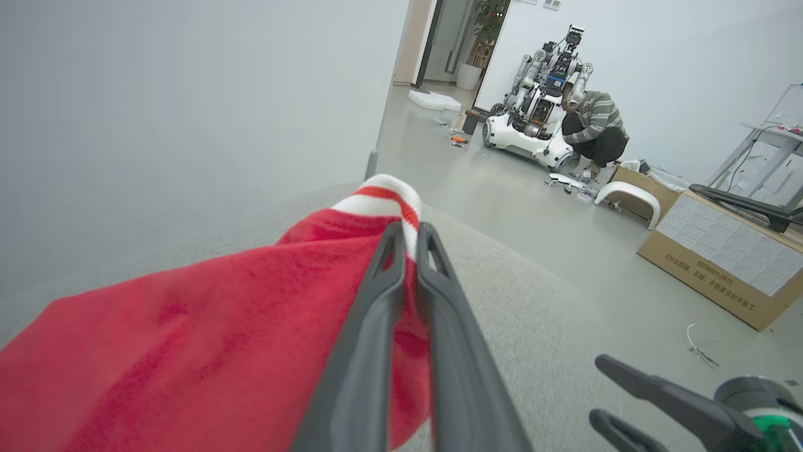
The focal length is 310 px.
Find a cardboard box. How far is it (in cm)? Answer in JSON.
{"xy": [737, 261], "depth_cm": 124.0}
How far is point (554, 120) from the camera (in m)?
2.434
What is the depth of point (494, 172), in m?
2.128
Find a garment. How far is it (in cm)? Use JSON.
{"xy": [598, 112], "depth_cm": 212.3}
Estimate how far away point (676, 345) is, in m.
1.038
